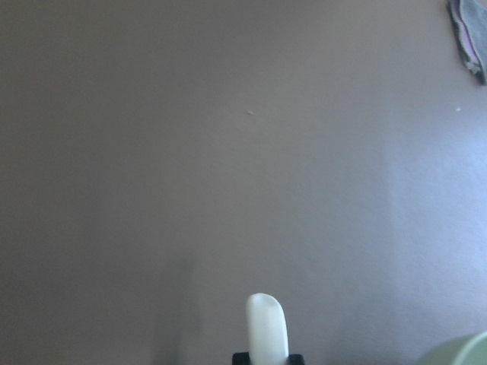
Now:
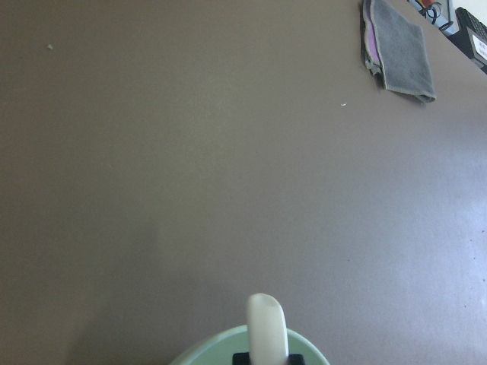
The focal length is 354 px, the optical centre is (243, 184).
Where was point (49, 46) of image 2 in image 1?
[251, 110]
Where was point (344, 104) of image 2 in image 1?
[459, 109]
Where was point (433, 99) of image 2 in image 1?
out of view
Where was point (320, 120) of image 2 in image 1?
[445, 129]
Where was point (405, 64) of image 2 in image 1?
out of view
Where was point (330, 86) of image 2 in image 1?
[445, 94]
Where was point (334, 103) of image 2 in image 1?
[451, 110]
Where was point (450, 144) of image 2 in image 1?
out of view
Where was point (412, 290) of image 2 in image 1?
out of view
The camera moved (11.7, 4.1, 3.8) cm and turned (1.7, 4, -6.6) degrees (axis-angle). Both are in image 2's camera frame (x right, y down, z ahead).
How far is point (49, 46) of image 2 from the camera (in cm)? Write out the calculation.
Same point in image 1: (251, 110)
Lens distortion: small
Corrected for the turn = (251, 110) rotated by (-1.7, -4, 6.6) degrees = (234, 121)
Parallax in x = 234 - 49 = 185 px
Pixels from centre = 234 - 243 = -9 px
Depth = (focal length · move right - pixels from centre · move ahead) / parallax = (354 · 11.7 - (-9) · 3.8) / 185 = (4141.8 - (-34.2)) / 185 = 4176 / 185 = 22.6 cm
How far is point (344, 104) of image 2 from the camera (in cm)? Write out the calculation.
Same point in image 1: (459, 109)
Lens distortion: small
Corrected for the turn = (459, 109) rotated by (-1.7, -4, 6.6) degrees = (432, 145)
Parallax in x = 432 - 344 = 88 px
Pixels from centre = 432 - 243 = 189 px
Depth = (focal length · move right - pixels from centre · move ahead) / parallax = (354 · 11.7 - 189 · 3.8) / 88 = (4141.8 - 718.2) / 88 = 3423.6 / 88 = 38.9 cm
